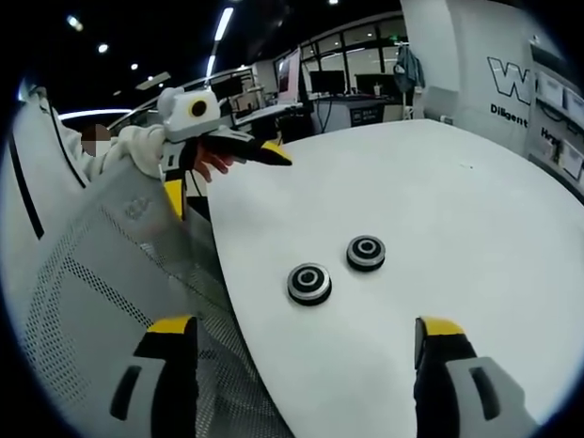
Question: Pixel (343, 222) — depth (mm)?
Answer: 272 millimeters

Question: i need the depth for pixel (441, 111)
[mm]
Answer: 1479 millimeters

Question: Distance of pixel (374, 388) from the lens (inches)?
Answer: 4.1 inches

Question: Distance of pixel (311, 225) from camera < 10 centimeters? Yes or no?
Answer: no

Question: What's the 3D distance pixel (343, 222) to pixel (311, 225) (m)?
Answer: 0.045 meters

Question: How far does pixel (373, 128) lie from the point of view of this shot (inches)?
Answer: 26.8 inches

